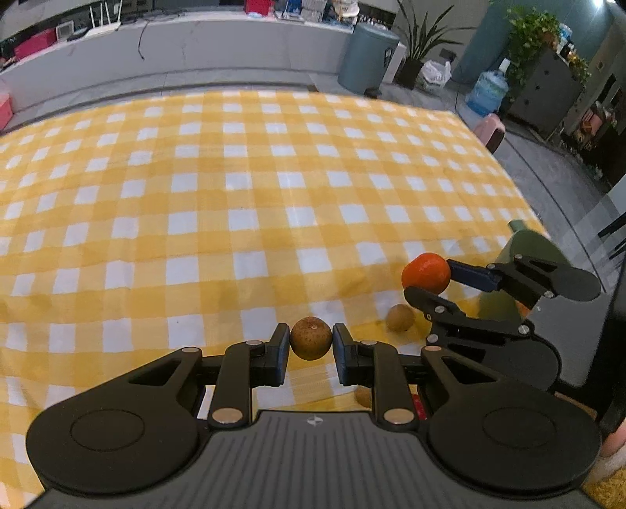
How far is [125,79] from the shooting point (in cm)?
110.3

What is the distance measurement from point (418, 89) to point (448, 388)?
2.289 meters

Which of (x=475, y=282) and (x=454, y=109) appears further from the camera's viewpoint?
(x=454, y=109)

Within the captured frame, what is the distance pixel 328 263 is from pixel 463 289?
17.0cm

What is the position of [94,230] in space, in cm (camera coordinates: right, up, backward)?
(-22.8, 3.1, -24.0)

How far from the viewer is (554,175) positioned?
1.880 m

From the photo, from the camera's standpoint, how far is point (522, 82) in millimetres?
1729

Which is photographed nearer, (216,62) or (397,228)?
(397,228)

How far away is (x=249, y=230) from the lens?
286 millimetres

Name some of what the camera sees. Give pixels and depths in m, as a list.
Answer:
- checked table (234, 219): 0.289 m
- small brown fruit (310, 337): 0.145 m

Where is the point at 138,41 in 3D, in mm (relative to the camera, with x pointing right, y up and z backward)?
(-891, 1106, -954)

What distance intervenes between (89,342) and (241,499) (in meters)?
0.237

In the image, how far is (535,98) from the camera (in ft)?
6.230

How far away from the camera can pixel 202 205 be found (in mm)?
289

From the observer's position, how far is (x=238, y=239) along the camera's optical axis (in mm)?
278

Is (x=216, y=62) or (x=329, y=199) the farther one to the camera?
(x=216, y=62)

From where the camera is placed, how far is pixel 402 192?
0.378m

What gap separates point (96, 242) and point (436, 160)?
0.510 m
